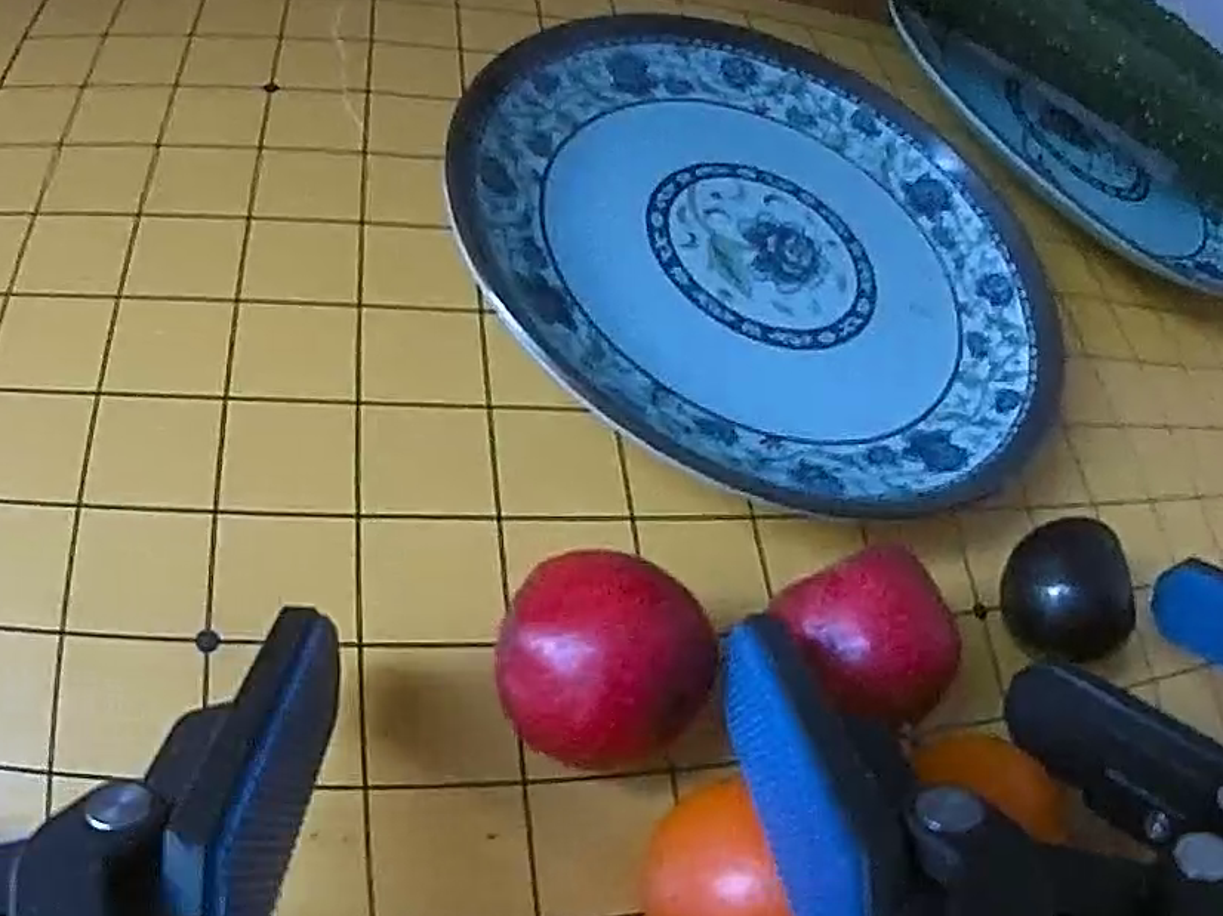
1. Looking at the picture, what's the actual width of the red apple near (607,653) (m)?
0.030 meters
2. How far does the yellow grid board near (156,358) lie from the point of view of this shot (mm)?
155 millimeters
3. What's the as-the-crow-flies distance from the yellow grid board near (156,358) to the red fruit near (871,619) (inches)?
5.0 inches
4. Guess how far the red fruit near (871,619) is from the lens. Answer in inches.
4.8 inches
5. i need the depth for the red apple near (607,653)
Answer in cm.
11.2 centimeters
